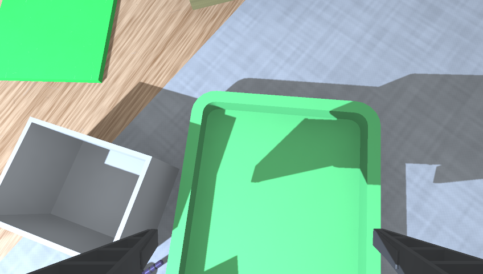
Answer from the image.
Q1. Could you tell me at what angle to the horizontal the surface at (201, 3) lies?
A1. 90 deg.

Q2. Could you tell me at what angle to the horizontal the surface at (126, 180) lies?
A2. 0 deg.

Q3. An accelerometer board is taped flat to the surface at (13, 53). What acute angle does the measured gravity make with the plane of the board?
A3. 90 deg.

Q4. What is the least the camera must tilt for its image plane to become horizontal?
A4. 15 deg.

